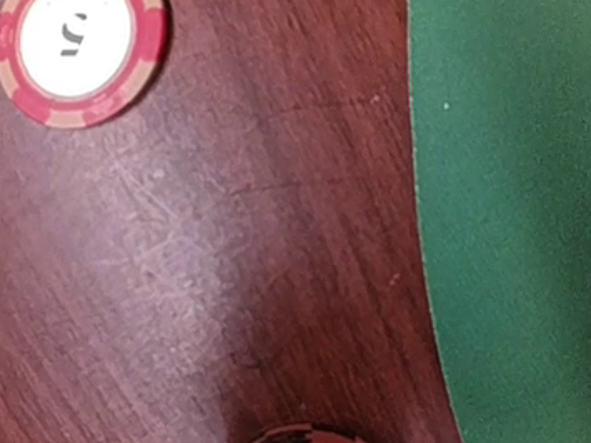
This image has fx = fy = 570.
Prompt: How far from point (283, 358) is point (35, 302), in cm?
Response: roughly 5.8 cm

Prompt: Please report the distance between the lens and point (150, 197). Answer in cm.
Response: 11.4 cm from the camera.

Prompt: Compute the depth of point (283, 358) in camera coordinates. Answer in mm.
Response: About 118 mm.

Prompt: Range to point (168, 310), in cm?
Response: 11.8 cm.

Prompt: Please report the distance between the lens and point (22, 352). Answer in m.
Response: Roughly 0.121 m from the viewpoint.

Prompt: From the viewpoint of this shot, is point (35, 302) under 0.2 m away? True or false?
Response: true

